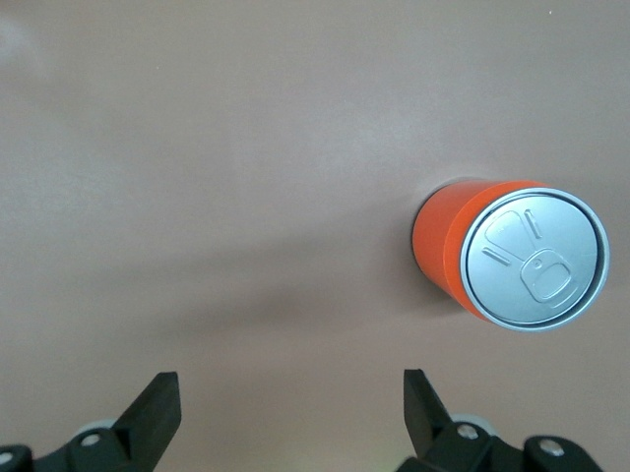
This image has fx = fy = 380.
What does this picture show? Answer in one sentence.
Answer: An orange can with a silver lid stands on a plain greyish-beige surface, with two black gripper fingers at the bottom of the view.
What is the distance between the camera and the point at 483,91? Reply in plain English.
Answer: I'd say 0.589 metres.
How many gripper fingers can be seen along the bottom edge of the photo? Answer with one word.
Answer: Two
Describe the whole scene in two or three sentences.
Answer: The camera looks down on a smooth greyish-beige surface that is mostly empty. An orange can with a silver top stands on the right side, with a soft shadow stretching to its left. Two black gripper fingers with visible screws or bolts reach in from the bottom edge.
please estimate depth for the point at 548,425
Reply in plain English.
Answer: Somewhere near 0.667 metres.
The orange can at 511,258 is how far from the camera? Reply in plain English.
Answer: It's roughly 0.421 metres from the lens.
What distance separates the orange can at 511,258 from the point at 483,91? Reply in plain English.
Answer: Estimated: 0.305 metres.
